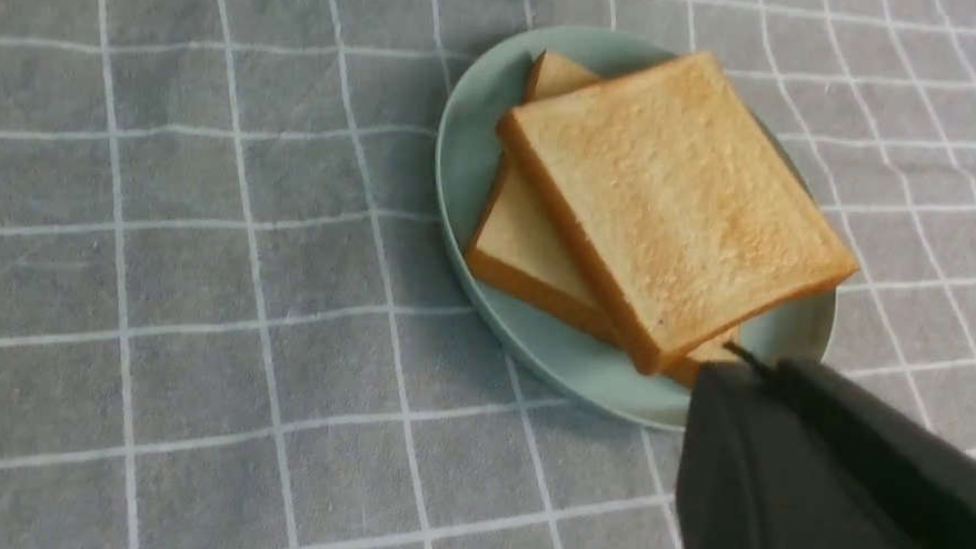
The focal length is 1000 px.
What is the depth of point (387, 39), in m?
0.432
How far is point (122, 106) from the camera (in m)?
0.379
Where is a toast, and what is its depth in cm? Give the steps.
Position in the image: (667, 193)
Edge pixels: (598, 80), (748, 318)
Apparent size = √((748 - 598)² + (318 - 80)²) = 281 px
Physical size ≈ 10.8 cm
Depth = focal length × physical size / apparent size = 1000 × 10.8 / 281 = 38.4 cm
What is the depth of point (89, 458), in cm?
31.1
